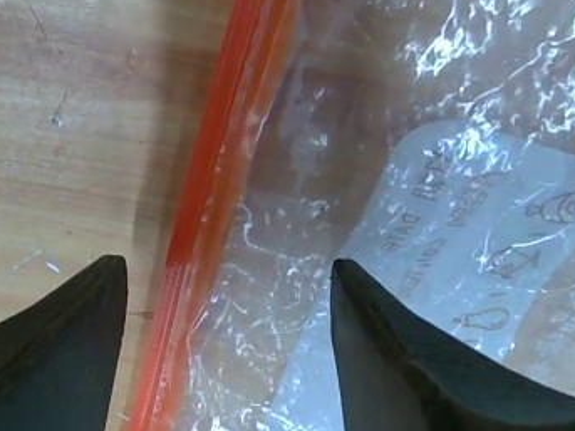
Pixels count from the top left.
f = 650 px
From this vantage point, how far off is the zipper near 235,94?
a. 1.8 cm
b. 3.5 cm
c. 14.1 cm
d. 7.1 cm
c
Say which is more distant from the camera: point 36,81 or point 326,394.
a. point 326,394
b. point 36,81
a
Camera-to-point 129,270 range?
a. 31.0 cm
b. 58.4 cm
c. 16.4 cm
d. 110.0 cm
c
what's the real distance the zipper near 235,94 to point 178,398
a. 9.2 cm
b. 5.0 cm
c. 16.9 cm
a
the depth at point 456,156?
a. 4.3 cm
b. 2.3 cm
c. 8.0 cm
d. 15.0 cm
d
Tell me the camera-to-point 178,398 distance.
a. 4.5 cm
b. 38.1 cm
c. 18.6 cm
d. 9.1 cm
c
